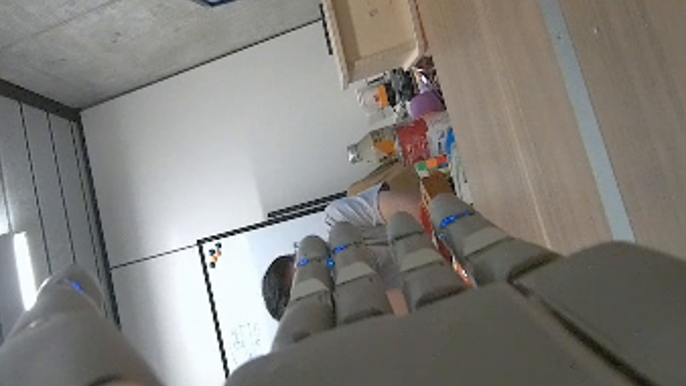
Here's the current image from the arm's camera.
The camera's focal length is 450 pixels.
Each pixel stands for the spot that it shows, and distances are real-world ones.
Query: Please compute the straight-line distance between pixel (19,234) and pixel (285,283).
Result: Approximately 114.7 cm.
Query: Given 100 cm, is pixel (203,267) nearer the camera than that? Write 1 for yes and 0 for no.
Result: 0
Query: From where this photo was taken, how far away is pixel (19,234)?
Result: Approximately 156.9 cm.
